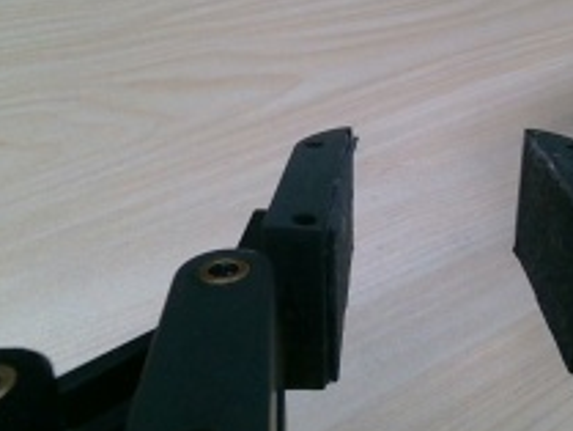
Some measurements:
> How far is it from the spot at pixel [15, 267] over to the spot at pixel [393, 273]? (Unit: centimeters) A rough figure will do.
Around 11 centimeters.
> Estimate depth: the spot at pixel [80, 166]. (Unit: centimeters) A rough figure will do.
It's 22 centimeters away.
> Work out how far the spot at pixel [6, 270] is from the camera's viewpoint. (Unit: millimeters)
Estimated at 193 millimeters.
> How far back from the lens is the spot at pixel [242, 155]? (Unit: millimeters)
The camera is 224 millimeters from the spot at pixel [242, 155].
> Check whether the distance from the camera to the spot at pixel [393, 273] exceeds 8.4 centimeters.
yes
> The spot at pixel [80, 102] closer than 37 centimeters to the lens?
yes
